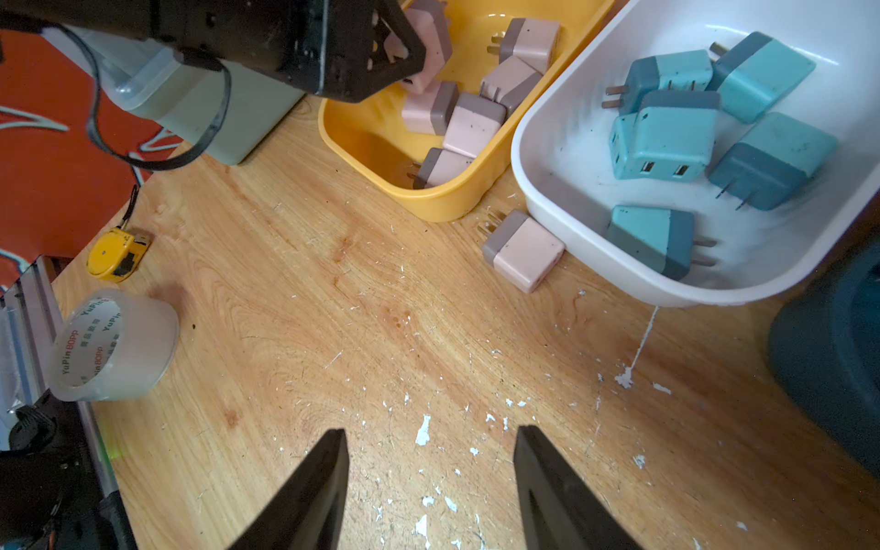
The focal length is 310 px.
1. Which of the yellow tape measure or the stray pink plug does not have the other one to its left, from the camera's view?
the yellow tape measure
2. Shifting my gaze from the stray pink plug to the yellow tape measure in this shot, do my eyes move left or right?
left
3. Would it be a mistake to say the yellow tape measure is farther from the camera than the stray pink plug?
no
